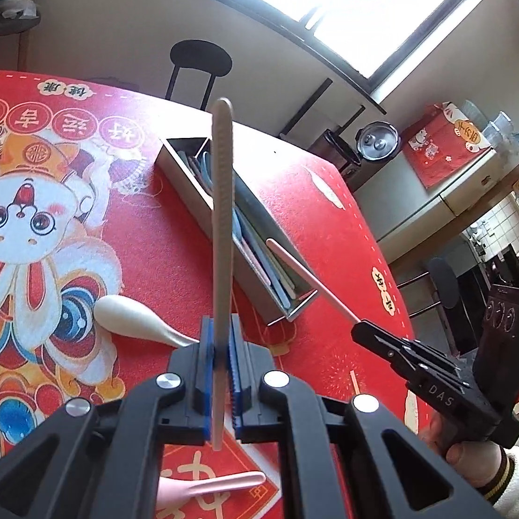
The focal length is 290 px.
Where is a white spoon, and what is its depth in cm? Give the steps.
Pixel: (122, 316)
Edges: (141, 339), (150, 309)
Size in the image = √((150 − 141)² + (339 − 309)²) = 31 px
Physical size ≈ 2.8 cm
Depth = focal length × physical size ÷ size in the image = 290 × 2.8 ÷ 31 = 26.2 cm
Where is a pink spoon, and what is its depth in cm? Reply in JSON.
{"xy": [171, 491], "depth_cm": 17.3}
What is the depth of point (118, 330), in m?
0.239
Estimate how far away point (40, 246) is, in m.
0.247
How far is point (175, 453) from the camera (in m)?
0.210
